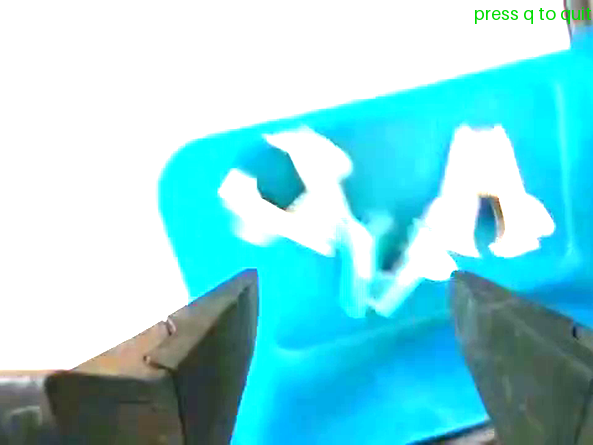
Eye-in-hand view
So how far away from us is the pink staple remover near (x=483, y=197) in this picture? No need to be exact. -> Roughly 18 cm.
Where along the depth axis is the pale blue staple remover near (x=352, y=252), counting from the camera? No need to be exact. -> Roughly 17 cm.
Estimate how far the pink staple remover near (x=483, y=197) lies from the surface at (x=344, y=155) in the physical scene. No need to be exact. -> Roughly 7 cm.
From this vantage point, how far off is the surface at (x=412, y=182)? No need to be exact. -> Roughly 19 cm.
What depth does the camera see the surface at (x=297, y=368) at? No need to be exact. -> Roughly 20 cm.
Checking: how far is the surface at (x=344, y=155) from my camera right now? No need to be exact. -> Roughly 18 cm.
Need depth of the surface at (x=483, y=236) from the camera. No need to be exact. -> Roughly 19 cm.
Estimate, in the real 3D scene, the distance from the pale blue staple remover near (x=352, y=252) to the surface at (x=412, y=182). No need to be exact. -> Roughly 5 cm.
